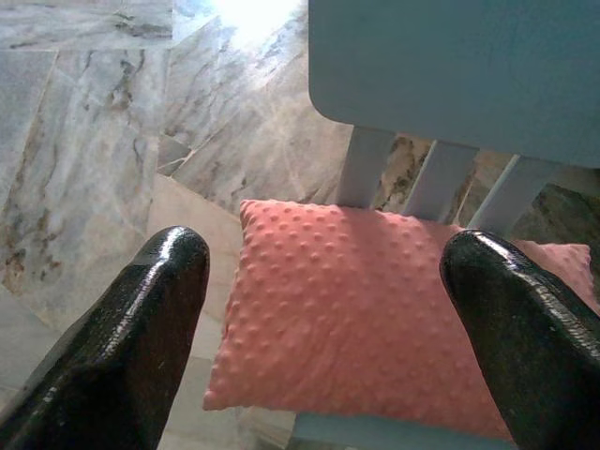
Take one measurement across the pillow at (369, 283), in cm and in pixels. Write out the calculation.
True span ≈ 22.1 cm
Opposite edges: (357, 413), (377, 212)
Span in the image = √((377 - 357)² + (413 - 212)²) = 202 px
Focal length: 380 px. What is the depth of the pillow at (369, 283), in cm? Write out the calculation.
Distance from the camera = focal length × true span / span in the image = 380 × 22.1 / 202 = 41.6 cm
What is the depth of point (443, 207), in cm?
46.6
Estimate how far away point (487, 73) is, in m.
0.333
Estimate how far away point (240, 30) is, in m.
1.176
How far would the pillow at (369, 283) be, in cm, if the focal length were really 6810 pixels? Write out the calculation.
Distance from the camera = focal length × true span / span in the image = 6810 × 22.1 / 202 = 745.1 cm
